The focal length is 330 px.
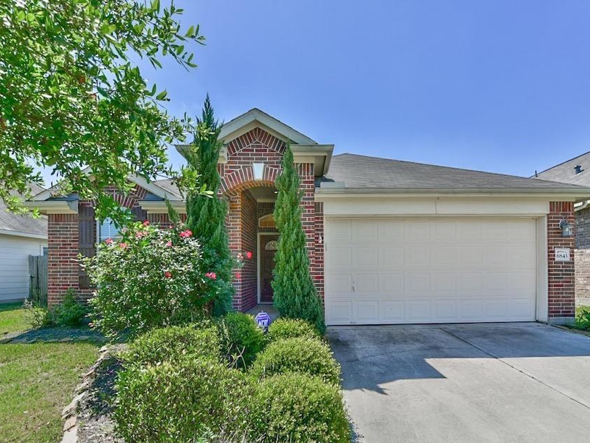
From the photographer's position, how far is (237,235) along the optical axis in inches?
298

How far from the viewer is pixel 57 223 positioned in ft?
27.9

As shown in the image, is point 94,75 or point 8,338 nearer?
point 94,75

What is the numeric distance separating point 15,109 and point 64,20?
2.61 feet

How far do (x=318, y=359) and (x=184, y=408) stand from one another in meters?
1.28

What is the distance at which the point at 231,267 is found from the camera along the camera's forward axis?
580cm

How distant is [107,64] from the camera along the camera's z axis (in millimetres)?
3040

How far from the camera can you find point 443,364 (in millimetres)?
4995

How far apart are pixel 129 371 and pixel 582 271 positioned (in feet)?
45.1

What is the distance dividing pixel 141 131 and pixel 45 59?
913 millimetres

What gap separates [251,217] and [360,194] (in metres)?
3.60

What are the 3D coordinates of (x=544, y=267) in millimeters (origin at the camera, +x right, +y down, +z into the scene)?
(5766, 1058, 7375)

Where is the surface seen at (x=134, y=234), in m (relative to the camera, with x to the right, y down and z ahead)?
(-1.70, 0.14, 3.66)

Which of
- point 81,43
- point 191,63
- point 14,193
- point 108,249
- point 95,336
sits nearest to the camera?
point 81,43

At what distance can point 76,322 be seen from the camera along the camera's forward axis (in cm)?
791

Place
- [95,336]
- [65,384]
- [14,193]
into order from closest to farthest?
[65,384] → [95,336] → [14,193]

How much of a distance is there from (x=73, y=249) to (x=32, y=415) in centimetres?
566

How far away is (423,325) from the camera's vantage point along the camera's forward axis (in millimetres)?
7434

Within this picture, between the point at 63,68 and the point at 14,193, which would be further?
the point at 14,193

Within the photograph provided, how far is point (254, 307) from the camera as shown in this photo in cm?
958

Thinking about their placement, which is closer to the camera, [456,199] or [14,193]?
[456,199]

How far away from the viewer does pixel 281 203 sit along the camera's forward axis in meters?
6.09

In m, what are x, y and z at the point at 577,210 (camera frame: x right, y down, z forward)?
(8.62, -0.35, 9.68)
